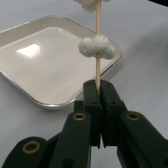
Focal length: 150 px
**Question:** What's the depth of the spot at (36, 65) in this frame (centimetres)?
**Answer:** 19.9 cm or so.

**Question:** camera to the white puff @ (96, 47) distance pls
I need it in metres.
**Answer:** It's about 0.098 m away.

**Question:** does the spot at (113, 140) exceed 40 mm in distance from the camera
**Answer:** Yes

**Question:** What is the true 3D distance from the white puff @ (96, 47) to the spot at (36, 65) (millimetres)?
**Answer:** Looks like 123 mm.

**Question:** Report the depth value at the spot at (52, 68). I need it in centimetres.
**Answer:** It's roughly 19.8 cm from the lens.

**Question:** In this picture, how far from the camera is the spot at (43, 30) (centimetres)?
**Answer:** It's 25.8 cm away.

